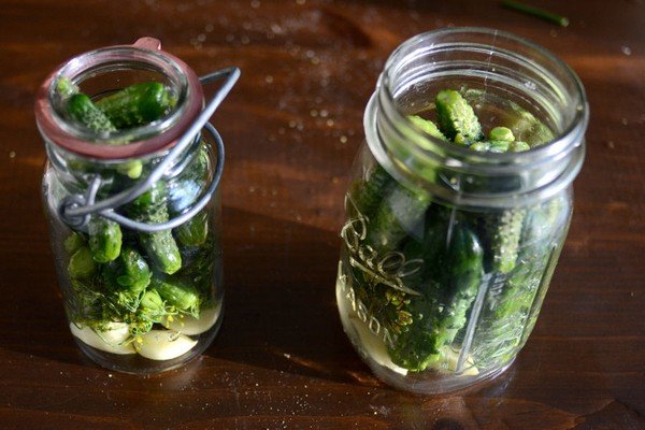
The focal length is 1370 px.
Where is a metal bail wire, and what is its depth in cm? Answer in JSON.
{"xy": [105, 206], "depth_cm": 51.0}
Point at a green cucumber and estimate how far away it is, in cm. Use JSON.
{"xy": [137, 104], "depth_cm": 52.5}
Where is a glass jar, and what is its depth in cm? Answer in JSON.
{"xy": [459, 209], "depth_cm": 52.2}
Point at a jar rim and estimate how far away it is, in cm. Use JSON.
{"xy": [463, 156], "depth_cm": 50.4}
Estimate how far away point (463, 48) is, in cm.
57.5
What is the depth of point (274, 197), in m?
0.663
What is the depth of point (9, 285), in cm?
62.2
